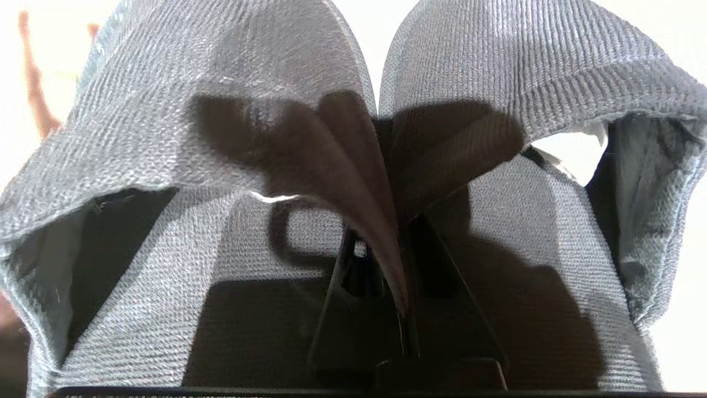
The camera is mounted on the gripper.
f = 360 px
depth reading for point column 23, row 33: 16 inches
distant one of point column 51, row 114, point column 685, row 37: point column 51, row 114
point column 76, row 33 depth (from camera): 16 inches
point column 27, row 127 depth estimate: 18 inches
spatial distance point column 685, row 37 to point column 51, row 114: 28 inches
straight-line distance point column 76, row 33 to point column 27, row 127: 6 inches
